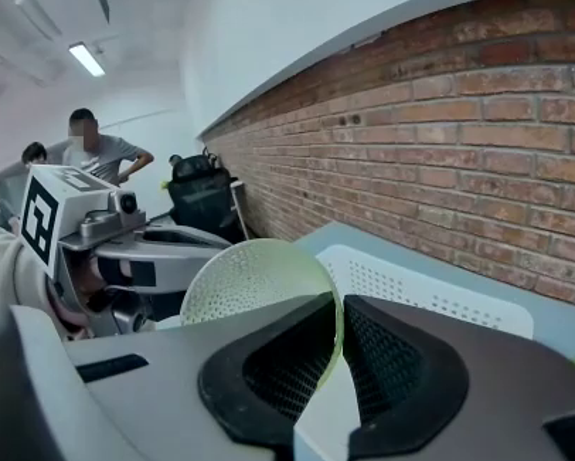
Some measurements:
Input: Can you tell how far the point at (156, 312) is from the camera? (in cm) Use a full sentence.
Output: Relative to the camera, the point at (156, 312) sits at a depth of 18.1 cm.
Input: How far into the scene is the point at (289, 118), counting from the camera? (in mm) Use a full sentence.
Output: Relative to the camera, the point at (289, 118) sits at a depth of 992 mm.
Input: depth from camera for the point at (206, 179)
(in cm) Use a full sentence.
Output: The distance from the camera to the point at (206, 179) is 161.5 cm.
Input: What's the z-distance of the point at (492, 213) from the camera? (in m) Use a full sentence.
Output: The point at (492, 213) has a depth from the camera of 0.363 m.
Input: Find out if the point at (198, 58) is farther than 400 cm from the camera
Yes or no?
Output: no
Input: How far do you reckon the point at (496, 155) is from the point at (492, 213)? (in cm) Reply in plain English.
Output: Straight-line distance, the point at (496, 155) to the point at (492, 213): 14.5 cm.
